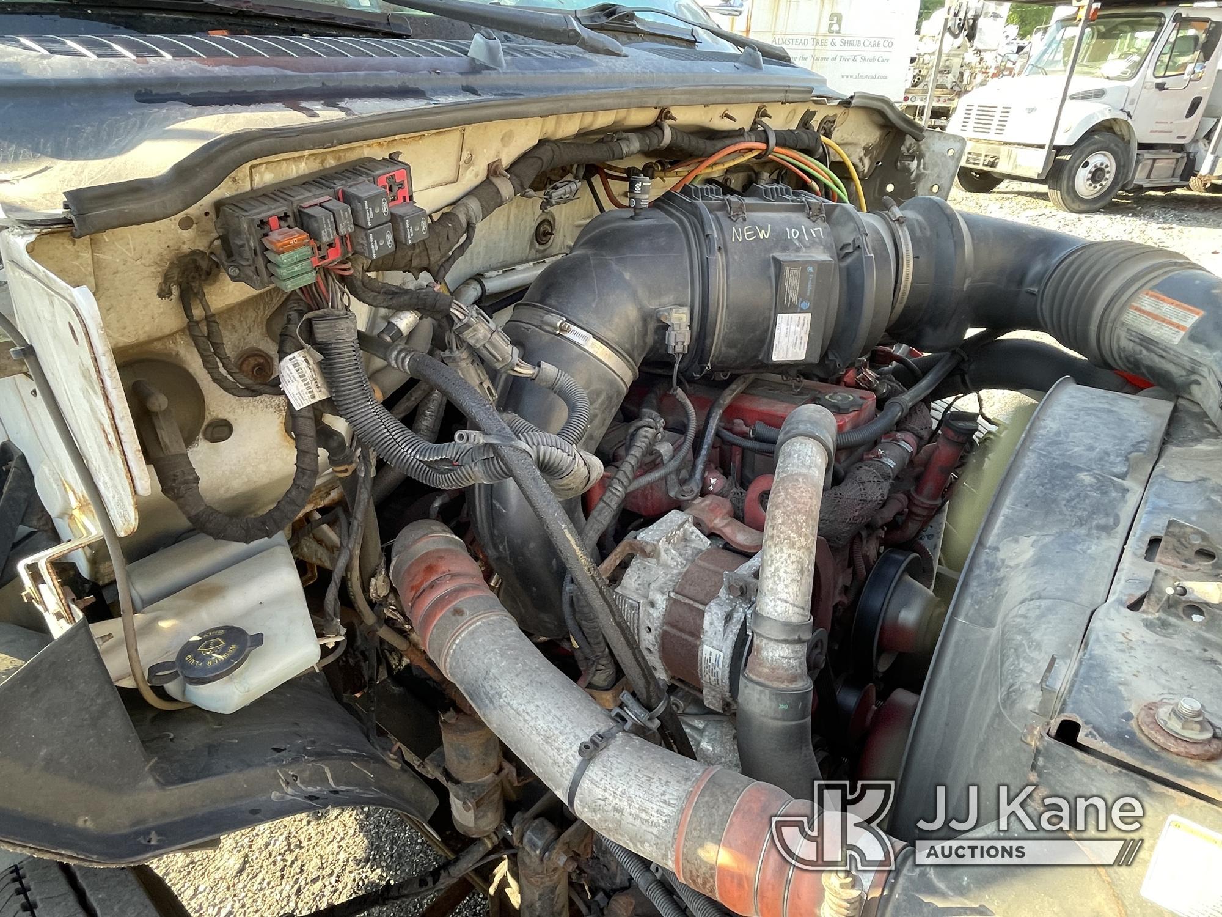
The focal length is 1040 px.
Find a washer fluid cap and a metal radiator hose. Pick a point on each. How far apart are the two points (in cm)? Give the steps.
Washer fluid cap: at (215, 653), depth ≈ 99.1 cm
Metal radiator hose: at (784, 610), depth ≈ 102.1 cm
Difference in the image plane ≈ 54.6 cm
Depth difference = 102.1 − 99.1 = 3.0 cm
Total distance = √(difference in the image plane² + depth difference²) = √(54.6² + 3.0²) = 54.7 cm
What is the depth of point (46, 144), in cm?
93.8
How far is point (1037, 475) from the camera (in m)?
1.075
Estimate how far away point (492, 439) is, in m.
1.018
